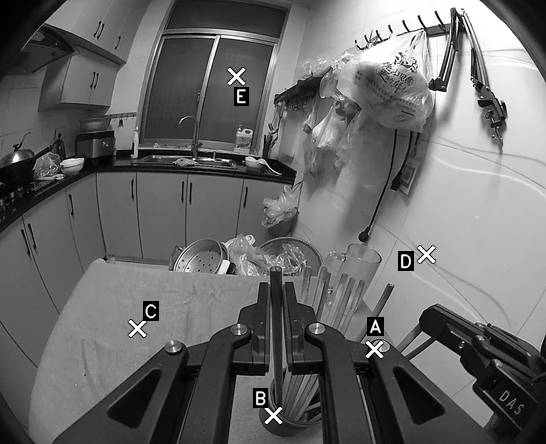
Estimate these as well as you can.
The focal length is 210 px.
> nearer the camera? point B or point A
point A
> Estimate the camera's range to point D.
about 429 mm
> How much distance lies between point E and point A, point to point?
about 2049 mm
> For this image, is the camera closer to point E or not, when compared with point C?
no
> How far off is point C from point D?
about 657 mm
